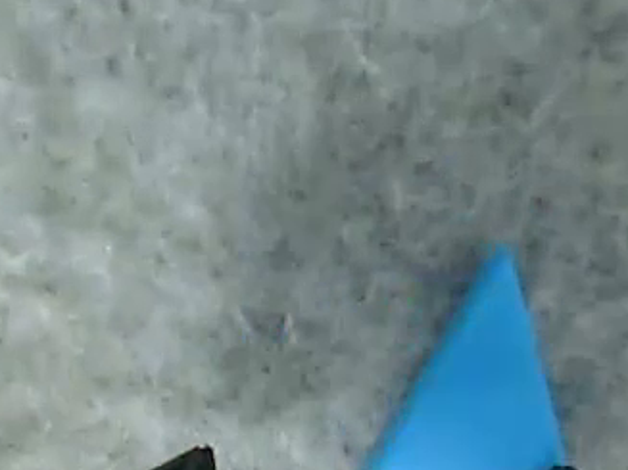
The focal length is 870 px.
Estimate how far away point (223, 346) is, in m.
0.129
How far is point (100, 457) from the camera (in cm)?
13.6
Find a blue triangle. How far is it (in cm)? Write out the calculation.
Pixel: (471, 401)
Edge pixels: (413, 383), (553, 465)
Apparent span = sqrt((553 - 413)^2 + (465 - 383)^2) = 162 px
Actual span: about 2.3 cm
Depth = focal length * actual span / apparent span = 870 * 2.3 / 162 = 12.4 cm
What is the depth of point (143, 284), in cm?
12.6
